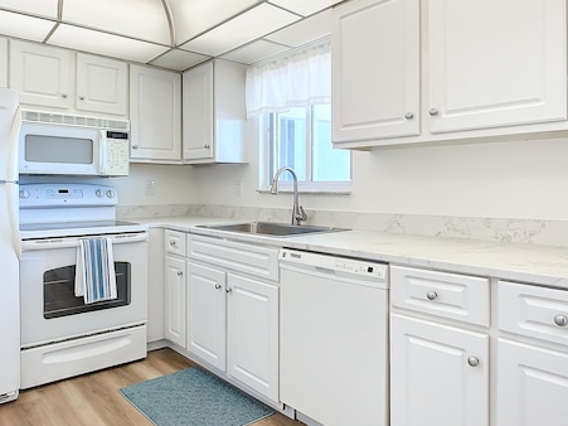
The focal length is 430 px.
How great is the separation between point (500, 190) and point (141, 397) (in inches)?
82.7

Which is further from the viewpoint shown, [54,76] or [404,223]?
[54,76]

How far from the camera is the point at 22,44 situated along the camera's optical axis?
269 cm

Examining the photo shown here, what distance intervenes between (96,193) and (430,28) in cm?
251

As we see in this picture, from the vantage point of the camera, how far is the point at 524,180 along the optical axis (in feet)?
6.22

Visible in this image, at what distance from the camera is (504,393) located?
1379 mm

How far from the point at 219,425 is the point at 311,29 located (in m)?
2.21

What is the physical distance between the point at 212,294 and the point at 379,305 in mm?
1197

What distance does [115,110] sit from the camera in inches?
123

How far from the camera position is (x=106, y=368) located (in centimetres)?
277

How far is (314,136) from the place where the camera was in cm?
292

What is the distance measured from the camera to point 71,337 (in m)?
2.61

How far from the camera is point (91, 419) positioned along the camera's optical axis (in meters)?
2.19

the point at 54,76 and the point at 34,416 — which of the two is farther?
the point at 54,76

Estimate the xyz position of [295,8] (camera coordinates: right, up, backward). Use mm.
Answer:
(61, 1103, -2256)

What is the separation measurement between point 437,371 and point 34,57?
293cm

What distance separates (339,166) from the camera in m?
2.77

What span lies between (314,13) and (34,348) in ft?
8.01

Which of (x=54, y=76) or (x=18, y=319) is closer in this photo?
(x=18, y=319)

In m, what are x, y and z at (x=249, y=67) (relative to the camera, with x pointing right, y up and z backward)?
(-0.27, 1.15, -3.32)

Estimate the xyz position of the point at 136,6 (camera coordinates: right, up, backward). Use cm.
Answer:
(-93, 130, -263)
